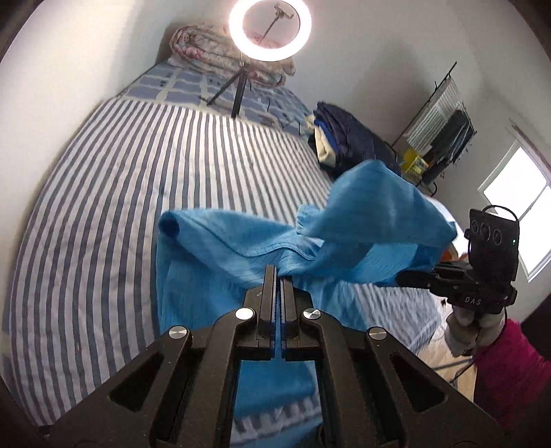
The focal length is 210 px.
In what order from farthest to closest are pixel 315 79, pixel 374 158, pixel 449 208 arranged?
pixel 449 208 > pixel 315 79 > pixel 374 158

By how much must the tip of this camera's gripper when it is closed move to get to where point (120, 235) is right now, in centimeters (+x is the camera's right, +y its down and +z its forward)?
(-23.7, -0.8, 13.2)

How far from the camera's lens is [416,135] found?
76.96 inches

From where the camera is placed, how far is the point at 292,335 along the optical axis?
0.076m

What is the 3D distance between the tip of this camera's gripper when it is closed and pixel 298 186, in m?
0.481

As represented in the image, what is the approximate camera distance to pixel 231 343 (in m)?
0.065

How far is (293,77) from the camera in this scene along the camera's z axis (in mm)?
1493

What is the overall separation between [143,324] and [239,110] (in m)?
0.863

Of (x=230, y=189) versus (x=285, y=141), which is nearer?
(x=230, y=189)

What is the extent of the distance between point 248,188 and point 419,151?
106.12 inches

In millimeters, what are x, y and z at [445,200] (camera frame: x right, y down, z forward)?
(2874, -301, 2726)

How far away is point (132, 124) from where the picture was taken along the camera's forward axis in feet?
1.416

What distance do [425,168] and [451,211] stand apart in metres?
1.036

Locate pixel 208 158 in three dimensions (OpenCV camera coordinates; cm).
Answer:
(-16.2, -14.6, 49.0)

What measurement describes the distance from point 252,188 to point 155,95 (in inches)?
22.55

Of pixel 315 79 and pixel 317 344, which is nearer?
pixel 317 344

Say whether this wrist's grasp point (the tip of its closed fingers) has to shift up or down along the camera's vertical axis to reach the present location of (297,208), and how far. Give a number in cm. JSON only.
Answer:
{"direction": "up", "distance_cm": 5.9}

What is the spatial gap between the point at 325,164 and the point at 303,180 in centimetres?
15.3

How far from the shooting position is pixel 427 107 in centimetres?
165.9

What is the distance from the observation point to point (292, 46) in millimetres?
584

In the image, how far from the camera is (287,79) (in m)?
1.505

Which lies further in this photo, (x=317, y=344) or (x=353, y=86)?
(x=353, y=86)

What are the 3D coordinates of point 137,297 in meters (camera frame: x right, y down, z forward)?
(-0.185, 0.107, 0.228)

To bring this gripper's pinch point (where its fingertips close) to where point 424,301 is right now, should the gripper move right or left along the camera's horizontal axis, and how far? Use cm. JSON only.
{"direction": "right", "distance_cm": 49.0}

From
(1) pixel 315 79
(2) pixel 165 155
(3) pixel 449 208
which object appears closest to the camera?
(2) pixel 165 155

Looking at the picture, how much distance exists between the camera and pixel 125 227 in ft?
0.904

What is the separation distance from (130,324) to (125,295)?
0.040 metres
